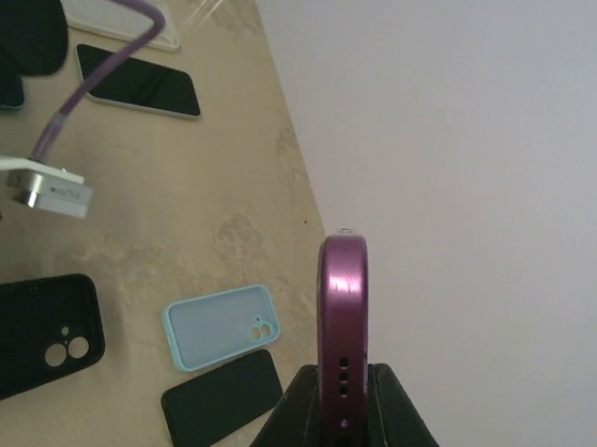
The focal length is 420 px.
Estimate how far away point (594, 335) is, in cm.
48.4
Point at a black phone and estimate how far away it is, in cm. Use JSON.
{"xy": [218, 401], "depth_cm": 45.9}
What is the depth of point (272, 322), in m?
0.558
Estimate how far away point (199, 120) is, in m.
0.577
